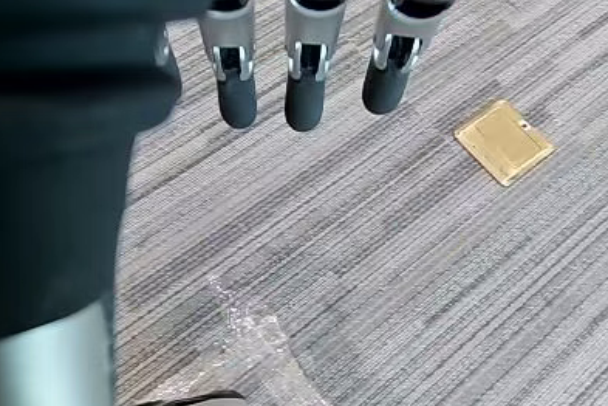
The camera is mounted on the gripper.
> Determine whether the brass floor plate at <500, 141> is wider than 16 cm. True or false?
false
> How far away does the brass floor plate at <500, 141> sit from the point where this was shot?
774 mm
